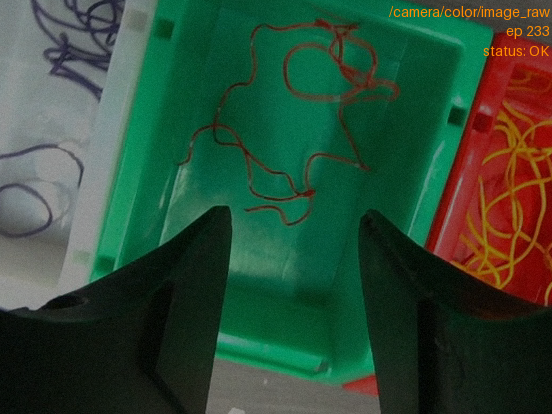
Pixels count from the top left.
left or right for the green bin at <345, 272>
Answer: Right
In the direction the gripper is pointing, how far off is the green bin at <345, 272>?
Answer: 3.0 cm
